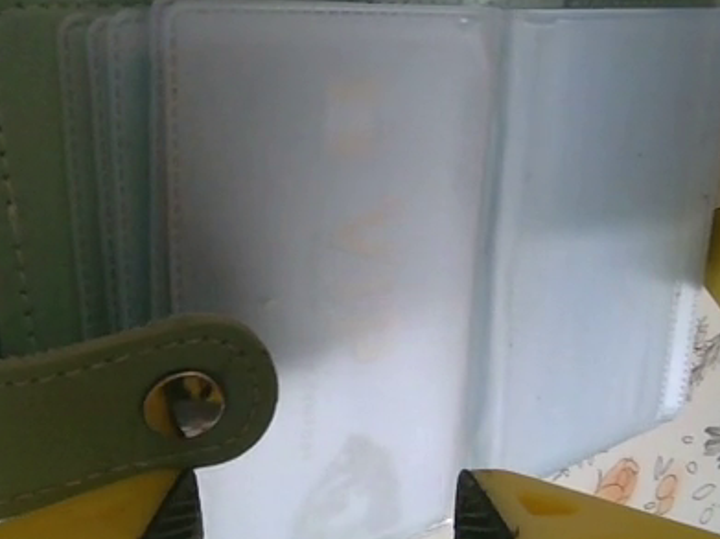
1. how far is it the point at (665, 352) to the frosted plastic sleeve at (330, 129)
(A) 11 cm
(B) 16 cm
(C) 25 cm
(A) 11 cm
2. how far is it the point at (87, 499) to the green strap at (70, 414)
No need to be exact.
1 cm
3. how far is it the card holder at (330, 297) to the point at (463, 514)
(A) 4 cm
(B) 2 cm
(A) 4 cm
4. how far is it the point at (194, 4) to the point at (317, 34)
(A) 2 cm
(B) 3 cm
(A) 2 cm
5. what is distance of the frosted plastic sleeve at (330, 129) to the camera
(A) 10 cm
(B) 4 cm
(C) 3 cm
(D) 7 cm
(A) 10 cm
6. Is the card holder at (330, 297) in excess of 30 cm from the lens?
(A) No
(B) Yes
(A) No
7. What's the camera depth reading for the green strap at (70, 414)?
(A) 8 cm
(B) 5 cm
(A) 8 cm
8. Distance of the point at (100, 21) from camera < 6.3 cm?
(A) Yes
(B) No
(B) No
